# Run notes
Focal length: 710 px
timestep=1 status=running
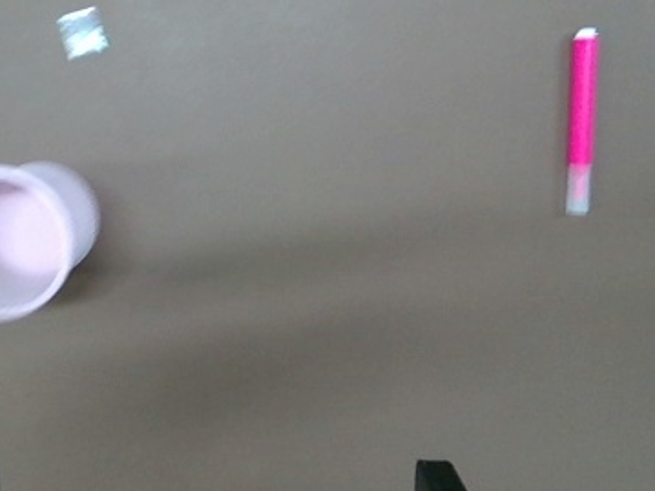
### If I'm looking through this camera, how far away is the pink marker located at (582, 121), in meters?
Approximately 0.518 m

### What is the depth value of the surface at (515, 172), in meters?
Approximately 0.525 m

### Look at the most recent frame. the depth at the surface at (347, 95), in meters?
Approximately 0.497 m

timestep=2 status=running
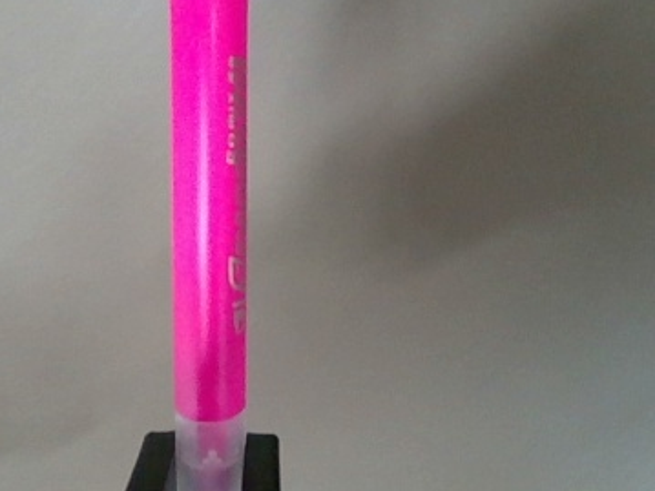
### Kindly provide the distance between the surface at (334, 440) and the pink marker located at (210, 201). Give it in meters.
Approximately 0.213 m

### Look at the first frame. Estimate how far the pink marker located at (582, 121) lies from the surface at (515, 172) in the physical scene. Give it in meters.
Approximately 0.058 m

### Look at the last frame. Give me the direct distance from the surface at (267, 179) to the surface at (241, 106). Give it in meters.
Approximately 0.133 m

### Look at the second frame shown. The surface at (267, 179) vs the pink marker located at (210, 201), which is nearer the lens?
The pink marker located at (210, 201)

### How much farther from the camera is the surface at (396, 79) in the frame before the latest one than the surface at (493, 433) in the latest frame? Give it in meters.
0.194 m

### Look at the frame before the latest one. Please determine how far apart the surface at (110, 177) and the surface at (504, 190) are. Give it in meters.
Approximately 0.284 m

